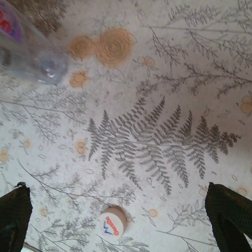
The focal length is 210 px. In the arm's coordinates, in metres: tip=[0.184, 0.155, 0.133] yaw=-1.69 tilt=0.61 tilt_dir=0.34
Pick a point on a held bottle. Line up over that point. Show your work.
Held bottle: at (14, 42)
Spot straight below the gripper: (153, 165)
Gap right in the image ~ -0.099 m
Gap up in the image ~ 0.108 m
Image right, in the arm's axes = (cos(yaw), sin(yaw)) = (cos(-1.69), sin(-1.69)) = (-0.119, -0.993)
Image up, in the arm's axes = (-sin(yaw), cos(yaw)) = (0.993, -0.119)
Move = gap right * image right + gap up * image up = -0.099 * (-0.119, -0.993) + 0.108 * (0.993, -0.119) = (0.119, 0.085) m
Goal = tip + move = (0.184, 0.155) + (0.119, 0.085) = (0.303, 0.240) m
Length of the move = sqrt(0.119**2 + 0.085**2) = 0.146 m
Lined up already (within 0.02 m)? 0.146 >= 0.02, so no
